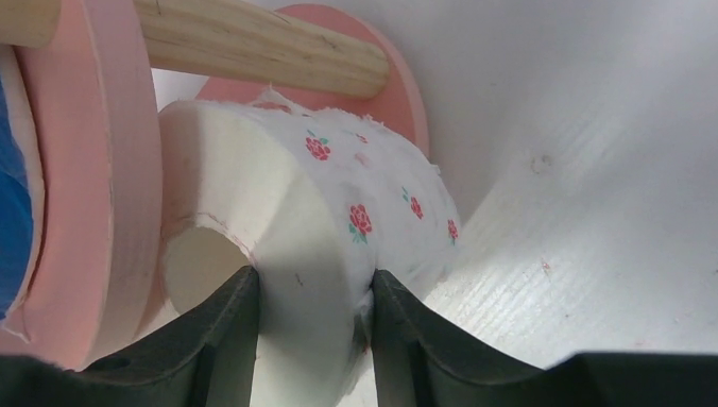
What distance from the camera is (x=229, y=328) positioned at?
0.092m

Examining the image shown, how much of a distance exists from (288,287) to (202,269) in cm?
3.9

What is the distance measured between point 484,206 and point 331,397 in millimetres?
160

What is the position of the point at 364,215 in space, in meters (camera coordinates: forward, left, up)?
(0.137, -0.001, -0.004)

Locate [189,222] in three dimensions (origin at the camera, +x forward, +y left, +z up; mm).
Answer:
(142, 54, -6)

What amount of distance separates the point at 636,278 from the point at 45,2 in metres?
0.251

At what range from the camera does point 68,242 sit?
0.415 feet

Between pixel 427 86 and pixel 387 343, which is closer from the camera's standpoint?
pixel 387 343

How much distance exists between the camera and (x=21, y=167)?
0.401ft

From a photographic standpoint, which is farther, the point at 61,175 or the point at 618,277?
the point at 618,277

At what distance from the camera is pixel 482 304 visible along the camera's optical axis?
10.37 inches

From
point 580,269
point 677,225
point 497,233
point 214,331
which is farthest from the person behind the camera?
point 497,233

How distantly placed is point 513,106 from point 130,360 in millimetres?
222

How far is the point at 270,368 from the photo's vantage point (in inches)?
5.32

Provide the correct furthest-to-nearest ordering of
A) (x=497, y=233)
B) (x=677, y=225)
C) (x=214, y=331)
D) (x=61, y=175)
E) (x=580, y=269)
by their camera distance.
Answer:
1. (x=497, y=233)
2. (x=580, y=269)
3. (x=677, y=225)
4. (x=61, y=175)
5. (x=214, y=331)

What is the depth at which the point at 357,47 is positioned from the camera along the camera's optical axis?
0.743 ft

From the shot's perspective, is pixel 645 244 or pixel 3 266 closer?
pixel 3 266

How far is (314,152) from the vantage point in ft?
0.439

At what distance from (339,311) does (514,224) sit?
155mm

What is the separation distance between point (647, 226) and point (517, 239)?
58 mm

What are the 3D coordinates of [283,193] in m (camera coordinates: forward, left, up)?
(0.126, 0.021, 0.003)

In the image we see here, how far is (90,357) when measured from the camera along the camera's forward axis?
0.130 metres

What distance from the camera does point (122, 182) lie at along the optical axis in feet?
0.371
